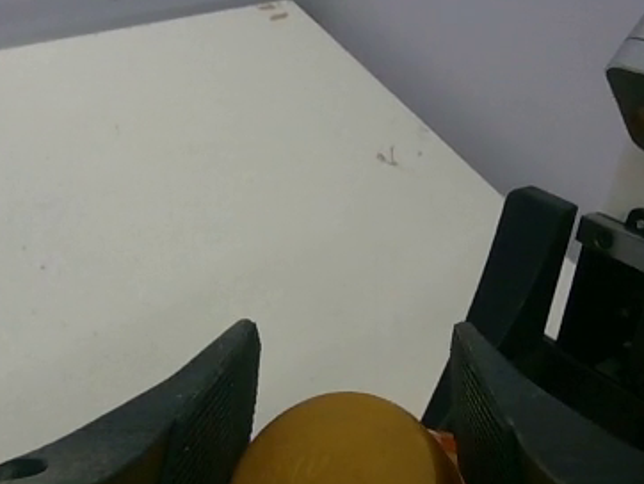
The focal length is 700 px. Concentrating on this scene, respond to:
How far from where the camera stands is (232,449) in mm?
117

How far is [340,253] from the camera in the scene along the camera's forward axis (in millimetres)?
617

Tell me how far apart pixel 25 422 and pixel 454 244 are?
412 millimetres

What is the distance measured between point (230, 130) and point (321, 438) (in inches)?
22.71

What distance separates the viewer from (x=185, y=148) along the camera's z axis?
2.069ft

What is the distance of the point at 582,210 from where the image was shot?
0.757 meters

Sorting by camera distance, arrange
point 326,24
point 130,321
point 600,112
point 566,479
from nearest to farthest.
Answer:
point 566,479
point 130,321
point 600,112
point 326,24

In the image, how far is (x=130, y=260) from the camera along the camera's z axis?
0.533 meters

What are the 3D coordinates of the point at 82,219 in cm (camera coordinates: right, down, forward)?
(-17.9, -1.6, 54.1)

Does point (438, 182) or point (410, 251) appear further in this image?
point (438, 182)

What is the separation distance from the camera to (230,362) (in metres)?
0.116

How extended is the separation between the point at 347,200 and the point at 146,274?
215 mm

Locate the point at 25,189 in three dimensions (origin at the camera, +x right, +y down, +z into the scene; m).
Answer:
(-0.220, -0.039, 0.540)

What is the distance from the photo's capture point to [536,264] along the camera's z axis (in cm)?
20.5

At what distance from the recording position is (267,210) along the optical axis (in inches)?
24.31

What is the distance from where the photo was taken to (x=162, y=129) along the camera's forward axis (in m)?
0.634

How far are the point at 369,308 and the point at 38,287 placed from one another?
25.3 centimetres

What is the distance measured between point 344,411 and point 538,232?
0.115m

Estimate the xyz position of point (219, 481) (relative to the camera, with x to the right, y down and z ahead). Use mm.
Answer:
(-16, 37, 109)

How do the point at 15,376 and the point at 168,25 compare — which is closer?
the point at 15,376

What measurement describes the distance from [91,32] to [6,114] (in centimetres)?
16.1

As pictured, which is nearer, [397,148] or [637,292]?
[637,292]

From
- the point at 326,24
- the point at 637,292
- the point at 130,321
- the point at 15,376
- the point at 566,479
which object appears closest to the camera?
the point at 566,479
